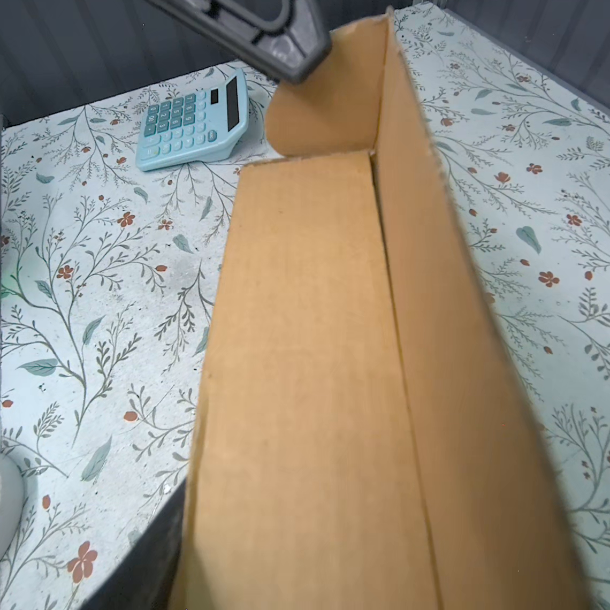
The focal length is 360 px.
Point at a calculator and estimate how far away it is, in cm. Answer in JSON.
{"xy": [192, 127], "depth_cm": 43.9}
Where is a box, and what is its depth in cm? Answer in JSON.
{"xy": [374, 486], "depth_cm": 6.5}
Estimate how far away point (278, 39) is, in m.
0.094
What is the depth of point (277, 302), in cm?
9.4
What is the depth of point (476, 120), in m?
0.452
